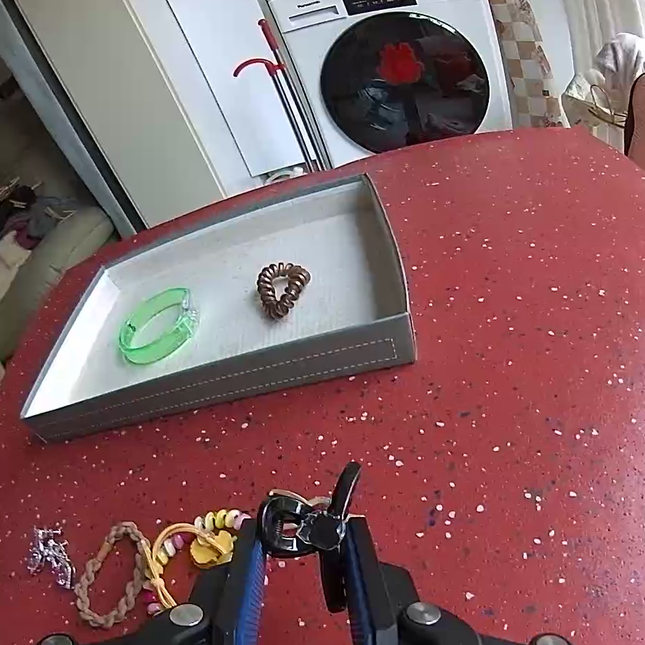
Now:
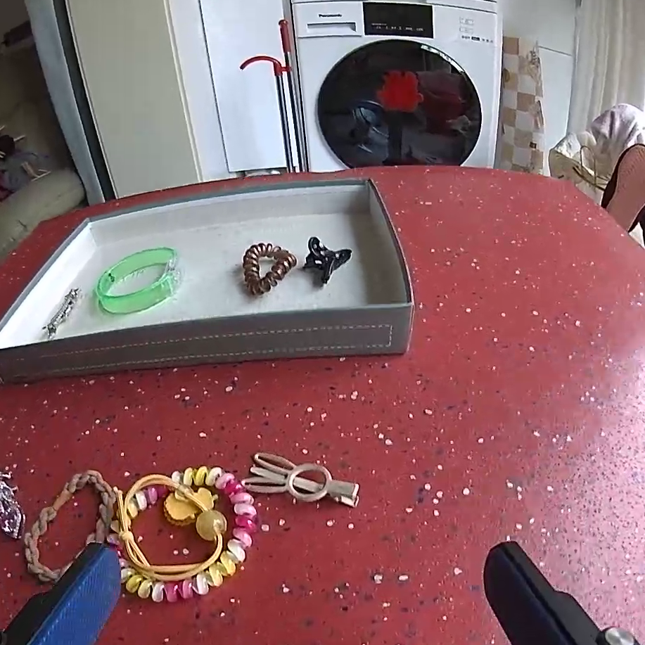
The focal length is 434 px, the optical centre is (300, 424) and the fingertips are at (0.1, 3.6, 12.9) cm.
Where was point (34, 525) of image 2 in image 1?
[83, 576]
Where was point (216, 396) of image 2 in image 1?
[233, 434]
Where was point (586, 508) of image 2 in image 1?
[614, 511]
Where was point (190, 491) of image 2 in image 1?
[211, 535]
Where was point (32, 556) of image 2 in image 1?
[83, 604]
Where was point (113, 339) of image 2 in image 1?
[137, 392]
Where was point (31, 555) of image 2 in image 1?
[82, 604]
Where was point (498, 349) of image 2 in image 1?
[514, 339]
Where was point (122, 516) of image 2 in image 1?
[151, 565]
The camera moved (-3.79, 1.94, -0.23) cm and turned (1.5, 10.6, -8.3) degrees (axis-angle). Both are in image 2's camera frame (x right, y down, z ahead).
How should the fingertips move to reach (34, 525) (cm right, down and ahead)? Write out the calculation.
Match in image 1: (83, 576)
Lens distortion: significant, but it mostly cancels in the depth
Without the rotation = (83, 576) rotated by (-1.5, -10.6, 8.3) degrees = (-56, 565)
Disparity in x = -56 − 34 = -90 px
Pixels from centre = -56 − 300 = -356 px
Depth = (focal length × move right − pixels from centre × move ahead) ÷ disparity = (434 × (-3.79) − (-356) × (-0.23)) ÷ (-90) = (-1644.86 − 81.88) ÷ (-90) = -1726.74 ÷ (-90) = 19.2 cm
Right of the camera ≈ -14.0 cm
Down from the camera ≈ 5.3 cm
Offset = (right, down, depth) − fingertips = (-14.0, 5.3, 19.2) − (0.1, 3.6, 12.9) = (-14.1, 1.7, 6.3) cm
Between the fingers? no
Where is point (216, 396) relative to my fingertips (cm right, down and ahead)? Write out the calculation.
Match in image 1: (233, 434)
Lens distortion: small
Without the rotation = (233, 434) rotated by (-1.5, -10.6, 8.3) degrees = (146, 430)
Disparity in x = 146 − 216 = -70 px
Pixels from centre = 146 − 300 = -154 px
Depth = (focal length × move right − pixels from centre × move ahead) ÷ disparity = (434 × (-3.79) − (-154) × (-0.23)) ÷ (-70) = (-1644.86 − 35.42) ÷ (-70) = -1680.28 ÷ (-70) = 24.0 cm
Right of the camera = (x − centre x) × depth ÷ focal length = (216 − 300) × 24.0 ÷ 434 = -4.6 cm
Down from the camera = (y − centre y) × depth ÷ focal length = (396 − 424) × 24.0 ÷ 434 = -1.5 cm
Offset = (right, down, depth) − fingertips = (-4.6, -1.5, 24.0) − (0.1, 3.6, 12.9) = (-4.7, -5.1, 11.1) cm
Between the fingers? no
